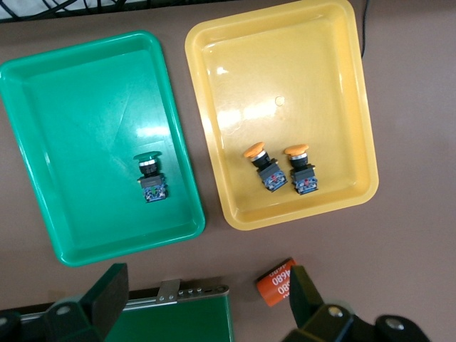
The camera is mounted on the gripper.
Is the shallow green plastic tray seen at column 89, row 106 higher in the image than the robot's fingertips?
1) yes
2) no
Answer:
1
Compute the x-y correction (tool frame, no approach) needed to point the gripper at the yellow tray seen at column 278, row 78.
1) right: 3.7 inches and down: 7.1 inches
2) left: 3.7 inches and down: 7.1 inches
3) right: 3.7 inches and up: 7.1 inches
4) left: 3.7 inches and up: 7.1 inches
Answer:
3
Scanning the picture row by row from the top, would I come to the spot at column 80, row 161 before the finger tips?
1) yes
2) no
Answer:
1
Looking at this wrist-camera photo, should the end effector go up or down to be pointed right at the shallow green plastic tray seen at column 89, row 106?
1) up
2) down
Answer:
1
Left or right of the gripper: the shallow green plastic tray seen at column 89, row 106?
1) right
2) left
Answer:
2
